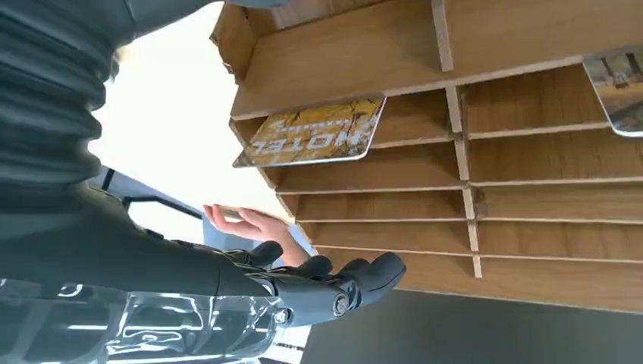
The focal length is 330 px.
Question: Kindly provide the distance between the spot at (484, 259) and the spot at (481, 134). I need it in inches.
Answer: 3.9in

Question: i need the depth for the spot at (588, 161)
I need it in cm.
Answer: 12.7cm

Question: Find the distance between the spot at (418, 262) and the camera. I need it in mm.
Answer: 210mm

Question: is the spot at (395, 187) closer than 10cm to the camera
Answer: no

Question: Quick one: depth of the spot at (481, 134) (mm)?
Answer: 124mm

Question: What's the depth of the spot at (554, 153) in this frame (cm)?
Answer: 13.4cm

